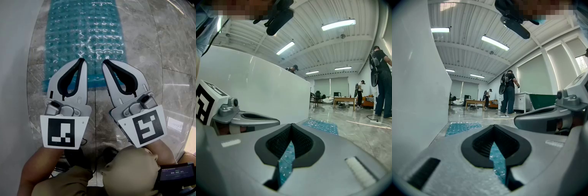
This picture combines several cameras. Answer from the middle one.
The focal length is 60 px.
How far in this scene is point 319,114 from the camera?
1153 millimetres

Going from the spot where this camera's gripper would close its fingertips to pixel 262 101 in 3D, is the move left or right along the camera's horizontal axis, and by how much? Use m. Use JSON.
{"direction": "left", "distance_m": 0.204}

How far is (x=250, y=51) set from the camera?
101.88 inches

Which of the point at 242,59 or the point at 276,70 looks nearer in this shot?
the point at 242,59

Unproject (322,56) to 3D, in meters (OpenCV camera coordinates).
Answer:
(1.723, -2.503, 2.925)

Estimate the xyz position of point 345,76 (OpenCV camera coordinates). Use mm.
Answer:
(4373, -1787, 3950)

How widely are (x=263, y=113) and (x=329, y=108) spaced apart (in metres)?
2.454

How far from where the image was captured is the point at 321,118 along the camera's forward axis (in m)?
0.888

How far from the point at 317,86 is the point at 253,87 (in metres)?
5.769

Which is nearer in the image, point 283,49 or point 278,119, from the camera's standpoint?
point 278,119

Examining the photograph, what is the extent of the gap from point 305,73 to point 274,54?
3127 mm

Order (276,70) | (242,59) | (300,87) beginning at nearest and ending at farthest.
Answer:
(242,59) → (276,70) → (300,87)

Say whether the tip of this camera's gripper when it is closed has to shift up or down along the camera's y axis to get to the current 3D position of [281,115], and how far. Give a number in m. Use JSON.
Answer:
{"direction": "down", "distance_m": 0.102}

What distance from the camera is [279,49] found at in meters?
2.804

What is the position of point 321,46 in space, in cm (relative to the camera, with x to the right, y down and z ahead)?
(124.2, -231.8, 200.7)

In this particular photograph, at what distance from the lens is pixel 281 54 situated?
3.055m

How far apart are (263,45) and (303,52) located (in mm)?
2214

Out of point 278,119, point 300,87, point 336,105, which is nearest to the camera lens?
point 278,119

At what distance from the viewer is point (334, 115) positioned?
1056 millimetres

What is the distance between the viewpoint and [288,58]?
10.818ft

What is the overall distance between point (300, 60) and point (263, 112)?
4.194 meters

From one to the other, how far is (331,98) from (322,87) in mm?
1299

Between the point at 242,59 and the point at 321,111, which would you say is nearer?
the point at 242,59

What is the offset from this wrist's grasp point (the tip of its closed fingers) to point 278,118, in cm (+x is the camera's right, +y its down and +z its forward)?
(-12.6, 12.6, 37.5)

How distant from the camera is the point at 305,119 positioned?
2.716 ft

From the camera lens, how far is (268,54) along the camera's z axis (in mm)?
3110

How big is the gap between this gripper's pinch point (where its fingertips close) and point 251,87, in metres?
0.338
